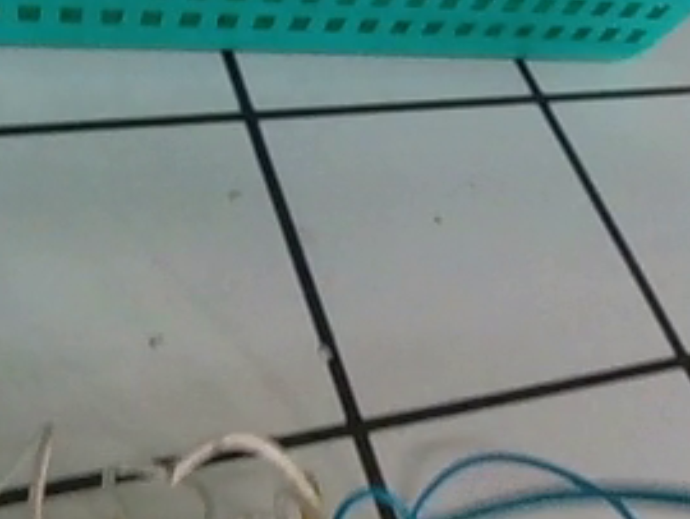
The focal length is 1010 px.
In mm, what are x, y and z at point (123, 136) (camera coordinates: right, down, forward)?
(-60, -33, 276)

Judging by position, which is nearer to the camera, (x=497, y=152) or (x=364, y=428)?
(x=364, y=428)

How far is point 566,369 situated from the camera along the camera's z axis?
10.49 inches

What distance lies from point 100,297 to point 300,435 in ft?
0.191

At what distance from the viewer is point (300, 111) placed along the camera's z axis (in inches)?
11.71

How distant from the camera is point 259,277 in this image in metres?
0.260

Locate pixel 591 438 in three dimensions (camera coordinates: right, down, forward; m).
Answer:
(0.063, 0.045, 0.256)

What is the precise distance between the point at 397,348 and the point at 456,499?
41 millimetres

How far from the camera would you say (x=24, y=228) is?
25.1 cm

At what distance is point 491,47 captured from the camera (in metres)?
0.321

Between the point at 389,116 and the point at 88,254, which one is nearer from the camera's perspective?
the point at 88,254

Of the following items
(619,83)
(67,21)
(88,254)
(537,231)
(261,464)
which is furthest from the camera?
(619,83)

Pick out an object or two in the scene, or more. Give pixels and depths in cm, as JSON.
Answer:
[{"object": "table", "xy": [90, 241], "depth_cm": 25.4}]

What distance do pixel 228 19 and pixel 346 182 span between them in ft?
0.188

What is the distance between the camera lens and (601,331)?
0.277m

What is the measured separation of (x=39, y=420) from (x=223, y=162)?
0.292ft

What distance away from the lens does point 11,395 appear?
0.226 metres

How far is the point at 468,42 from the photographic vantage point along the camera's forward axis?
0.315 meters
